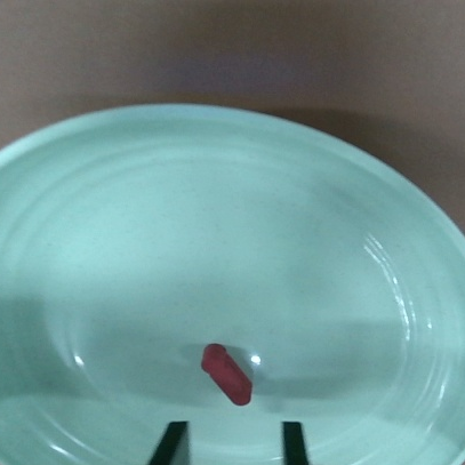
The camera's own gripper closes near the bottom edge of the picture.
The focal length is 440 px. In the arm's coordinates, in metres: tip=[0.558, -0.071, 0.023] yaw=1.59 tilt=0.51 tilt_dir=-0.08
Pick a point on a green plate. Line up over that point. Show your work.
Green plate: pixel (133, 237)
Spot straight below the gripper: (239, 400)
Offset right in the picture ~ -0.031 m
Offset up in the picture ~ 0.076 m
Picture right, in the arm's axes = (cos(yaw), sin(yaw)) = (cos(1.59), sin(1.59)) = (-0.019, 1.000)
Picture up, in the arm's axes = (-sin(yaw), cos(yaw)) = (-1.000, -0.019)
Move = offset right * picture right + offset up * picture up = -0.031 * (-0.019, 1.000) + 0.076 * (-1.000, -0.019) = (-0.075, -0.032) m
New position = tip + move = (0.558, -0.071) + (-0.075, -0.032) = (0.483, -0.103) m
Distance to move = sqrt((-0.075)**2 + (-0.032)**2) = 0.082 m
Lined up before moving (within 0.02 m)? 0.082 >= 0.02, so no
